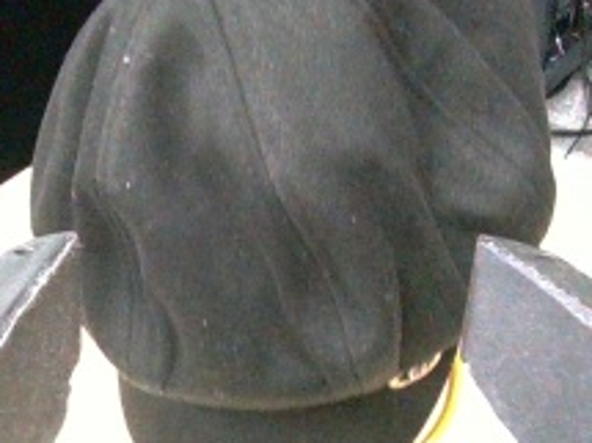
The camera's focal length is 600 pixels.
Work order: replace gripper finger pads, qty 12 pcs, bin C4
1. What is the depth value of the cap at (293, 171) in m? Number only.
0.180
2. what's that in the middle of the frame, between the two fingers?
It's a dark cap.
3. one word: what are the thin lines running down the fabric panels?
Seams
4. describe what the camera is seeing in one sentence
A dark fabric cap with a brim sits on a pale surface between two grey gripper fingers.
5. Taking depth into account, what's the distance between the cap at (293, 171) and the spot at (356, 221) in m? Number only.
0.024
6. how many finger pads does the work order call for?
The work order calls for 12 pcs.
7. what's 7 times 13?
It's 91
